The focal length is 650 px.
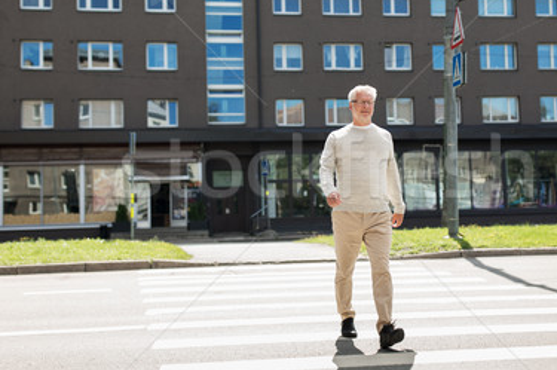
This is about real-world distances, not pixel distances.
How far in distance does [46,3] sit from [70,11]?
114 centimetres

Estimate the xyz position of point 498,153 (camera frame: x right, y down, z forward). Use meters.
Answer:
(10.35, -1.46, 30.05)

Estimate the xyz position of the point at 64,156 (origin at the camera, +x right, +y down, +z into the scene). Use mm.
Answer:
(-9336, -1250, 29394)

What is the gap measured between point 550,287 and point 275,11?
25.0 meters

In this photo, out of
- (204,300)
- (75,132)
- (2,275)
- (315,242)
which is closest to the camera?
(204,300)

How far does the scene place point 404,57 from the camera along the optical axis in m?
31.1

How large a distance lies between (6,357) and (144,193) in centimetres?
2500

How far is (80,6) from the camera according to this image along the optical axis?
99.0 feet

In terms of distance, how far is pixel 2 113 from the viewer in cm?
2949

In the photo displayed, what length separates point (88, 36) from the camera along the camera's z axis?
29996 mm

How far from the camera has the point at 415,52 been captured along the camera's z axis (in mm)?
31053

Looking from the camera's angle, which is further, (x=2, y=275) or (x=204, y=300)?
(x=2, y=275)

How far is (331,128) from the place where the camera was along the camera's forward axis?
30217 mm

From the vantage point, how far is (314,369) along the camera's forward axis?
4.66m

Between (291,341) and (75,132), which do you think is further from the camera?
(75,132)

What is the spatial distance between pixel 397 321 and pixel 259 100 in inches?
985

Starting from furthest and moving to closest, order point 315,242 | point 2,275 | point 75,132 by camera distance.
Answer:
1. point 75,132
2. point 315,242
3. point 2,275

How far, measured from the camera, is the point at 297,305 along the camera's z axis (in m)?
7.29

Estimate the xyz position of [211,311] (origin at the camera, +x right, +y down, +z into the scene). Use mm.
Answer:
(-709, 1351, 7108)

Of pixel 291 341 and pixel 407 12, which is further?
pixel 407 12

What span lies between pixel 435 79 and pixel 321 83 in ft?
18.2

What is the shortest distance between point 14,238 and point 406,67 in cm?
1915

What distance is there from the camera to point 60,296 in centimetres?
872
